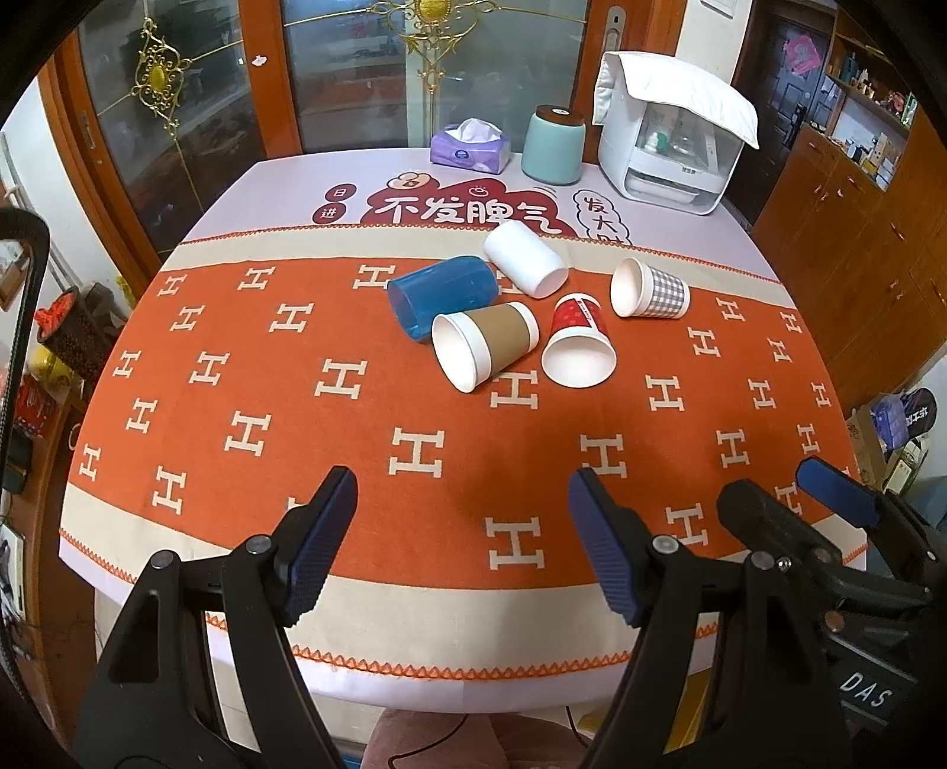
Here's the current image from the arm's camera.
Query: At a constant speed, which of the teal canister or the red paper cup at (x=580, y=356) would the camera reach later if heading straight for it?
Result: the teal canister
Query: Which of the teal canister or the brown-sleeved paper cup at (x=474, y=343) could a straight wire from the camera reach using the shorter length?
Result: the brown-sleeved paper cup
